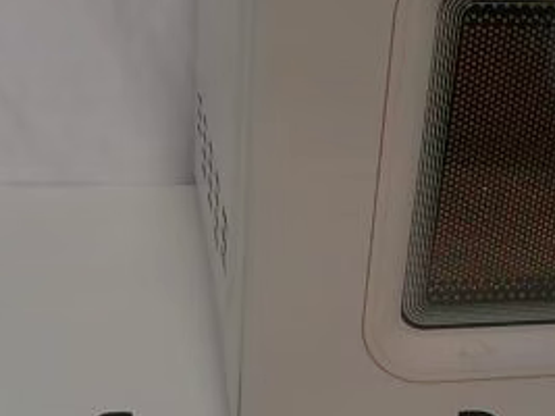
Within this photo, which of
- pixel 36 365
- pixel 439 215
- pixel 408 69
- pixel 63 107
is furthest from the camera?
pixel 63 107

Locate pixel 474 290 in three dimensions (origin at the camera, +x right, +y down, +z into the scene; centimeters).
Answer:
(6.6, 2.7, 28.3)

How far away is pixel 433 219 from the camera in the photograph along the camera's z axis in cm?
26.4

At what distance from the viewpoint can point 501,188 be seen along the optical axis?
266 millimetres

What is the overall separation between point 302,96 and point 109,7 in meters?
0.324

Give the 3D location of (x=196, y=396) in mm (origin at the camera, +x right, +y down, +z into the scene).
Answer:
(-35, 80, 359)

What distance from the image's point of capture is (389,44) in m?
0.228

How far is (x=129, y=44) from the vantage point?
0.530m

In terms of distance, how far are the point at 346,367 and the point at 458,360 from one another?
40 millimetres

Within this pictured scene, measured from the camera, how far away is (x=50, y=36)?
520 millimetres

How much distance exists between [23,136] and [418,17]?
38.5 centimetres

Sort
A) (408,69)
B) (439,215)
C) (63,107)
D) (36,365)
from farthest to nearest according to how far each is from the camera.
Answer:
(63,107), (36,365), (439,215), (408,69)

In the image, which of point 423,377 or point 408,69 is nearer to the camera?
point 408,69

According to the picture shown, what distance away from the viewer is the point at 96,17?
51.9cm

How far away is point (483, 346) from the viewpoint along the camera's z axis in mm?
289

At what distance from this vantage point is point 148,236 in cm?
50.2

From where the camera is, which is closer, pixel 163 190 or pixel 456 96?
pixel 456 96

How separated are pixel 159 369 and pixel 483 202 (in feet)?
0.584

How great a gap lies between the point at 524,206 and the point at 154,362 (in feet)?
0.616

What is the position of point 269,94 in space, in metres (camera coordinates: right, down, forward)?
(-0.002, -0.032, 0.227)

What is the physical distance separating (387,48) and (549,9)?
5.2 cm

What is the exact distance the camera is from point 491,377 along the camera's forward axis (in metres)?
0.292

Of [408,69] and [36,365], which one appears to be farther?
[36,365]
